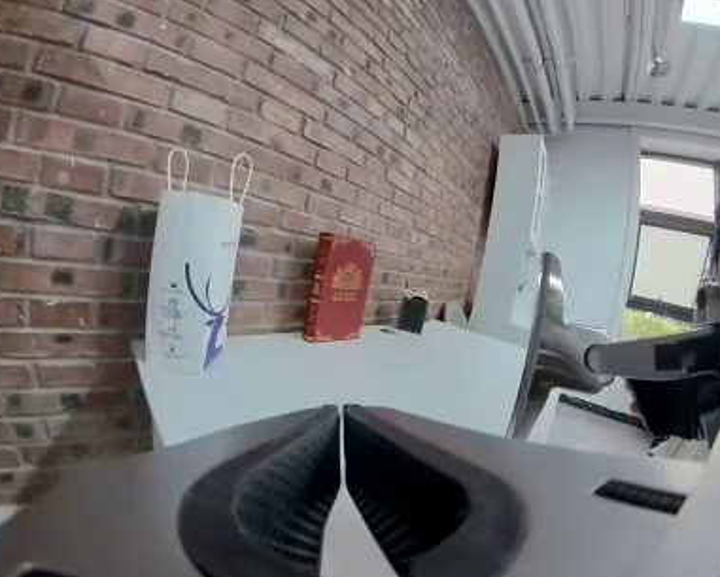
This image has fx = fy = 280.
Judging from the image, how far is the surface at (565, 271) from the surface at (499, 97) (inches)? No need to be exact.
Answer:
62 in
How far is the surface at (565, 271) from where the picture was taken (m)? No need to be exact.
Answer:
2.26 m
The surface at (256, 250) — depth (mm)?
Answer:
599 mm
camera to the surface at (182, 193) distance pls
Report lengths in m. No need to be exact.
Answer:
0.35 m
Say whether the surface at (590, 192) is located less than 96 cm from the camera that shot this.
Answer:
no
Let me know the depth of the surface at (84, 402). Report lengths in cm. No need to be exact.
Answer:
37 cm
